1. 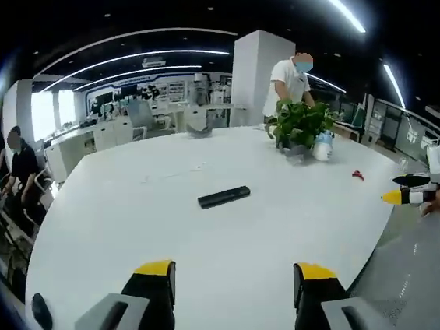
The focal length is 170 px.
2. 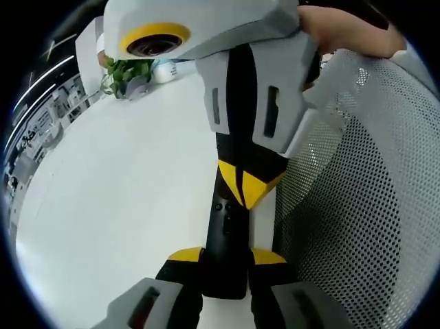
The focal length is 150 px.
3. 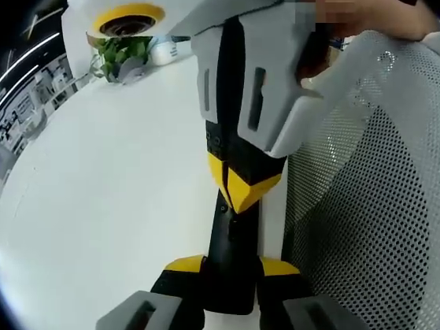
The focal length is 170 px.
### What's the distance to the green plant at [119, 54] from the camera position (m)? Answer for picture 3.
About 0.41 m

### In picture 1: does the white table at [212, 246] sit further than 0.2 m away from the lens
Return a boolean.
True

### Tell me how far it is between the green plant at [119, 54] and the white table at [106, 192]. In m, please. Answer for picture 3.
About 0.54 m

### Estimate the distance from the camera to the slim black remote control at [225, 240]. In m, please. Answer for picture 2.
About 0.12 m

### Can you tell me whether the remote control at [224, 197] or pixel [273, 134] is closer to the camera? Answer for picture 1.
The remote control at [224, 197]

